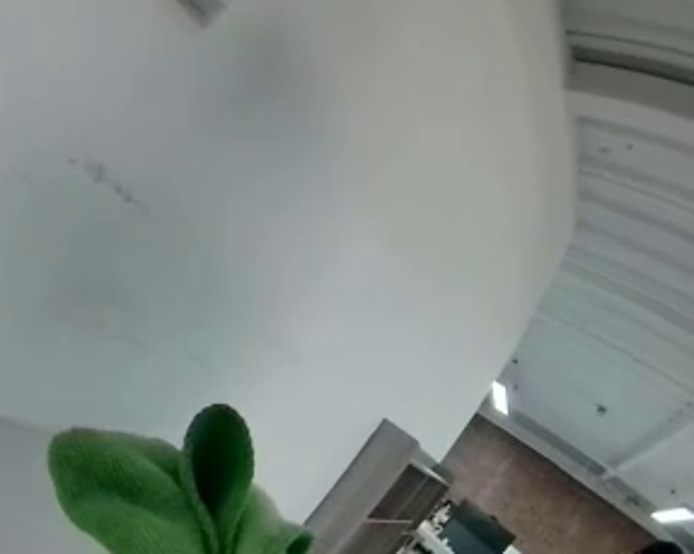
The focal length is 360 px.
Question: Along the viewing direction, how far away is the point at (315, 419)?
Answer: 79.1 cm

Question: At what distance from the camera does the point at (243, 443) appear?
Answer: 9.9 cm

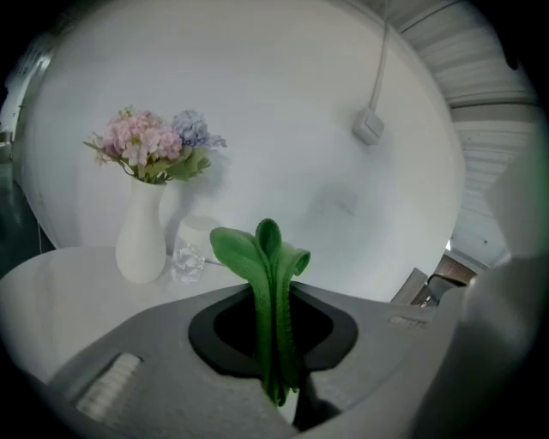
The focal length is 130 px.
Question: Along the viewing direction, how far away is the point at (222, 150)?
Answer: 29.1 cm

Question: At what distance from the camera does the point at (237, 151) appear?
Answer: 29.7 cm

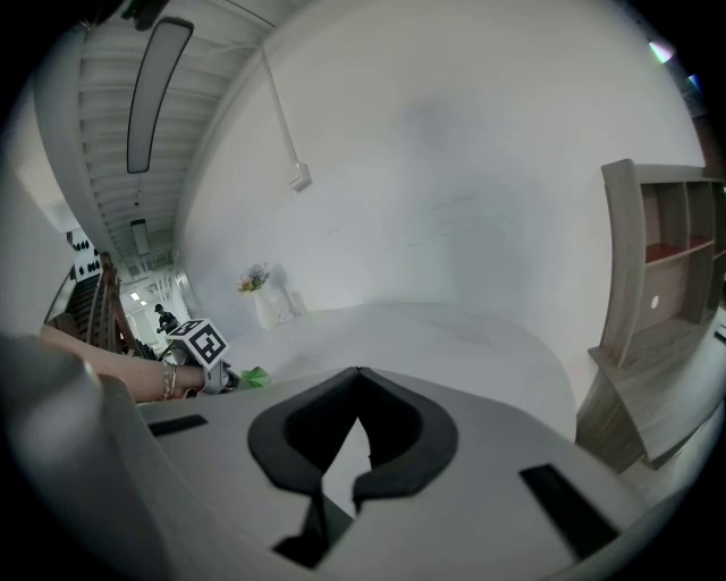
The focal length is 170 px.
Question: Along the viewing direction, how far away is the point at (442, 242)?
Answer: 47.7 cm

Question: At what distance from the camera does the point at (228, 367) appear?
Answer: 24.7 cm

